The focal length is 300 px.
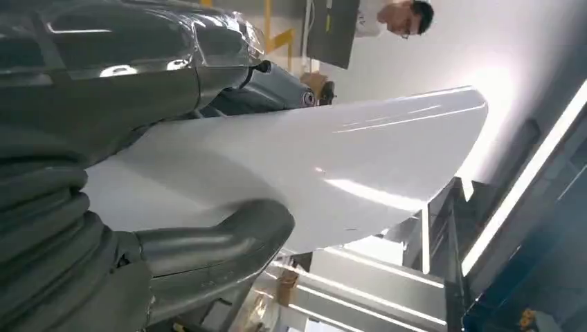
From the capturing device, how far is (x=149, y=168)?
0.113 m

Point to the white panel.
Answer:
(311, 167)

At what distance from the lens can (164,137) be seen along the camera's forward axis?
0.354 feet
